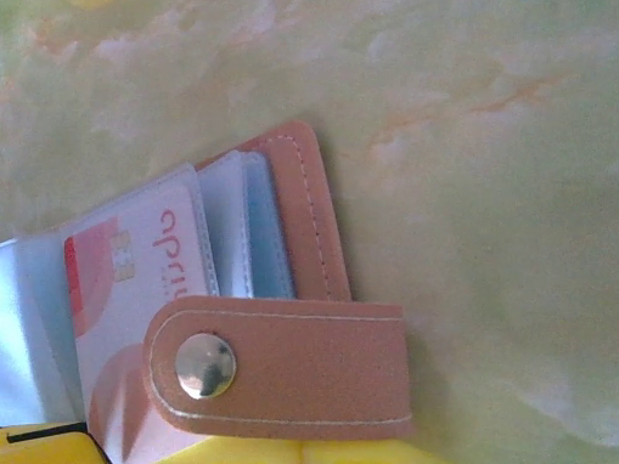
(1) Relative to the camera, is the spot at pixel column 245, row 106 farther off than the spot at pixel column 425, row 123? Yes or no?
Solution: yes
(2) Where along the depth axis is the spot at pixel column 34, row 221, counting from the camera (cm)? Round it.
Solution: 15 cm
(3) Depth reading at the spot at pixel column 480, row 114 (cm)? Round it.
Solution: 8 cm
(4) How far away from the viewer does the spot at pixel column 515, row 113 sit (cm)? Round it.
Solution: 8 cm
(5) What's the as-the-crow-flies distance from the spot at pixel column 453, row 101 to the spot at pixel column 245, row 106 (cm)? Round it.
Solution: 5 cm
(6) What depth does the camera see the spot at pixel column 453, row 101 at (cm)? Round it.
Solution: 9 cm
(7) Can you measure the spot at pixel column 425, row 123 to the spot at pixel column 454, row 173 (cm)? Round it.
Solution: 1 cm
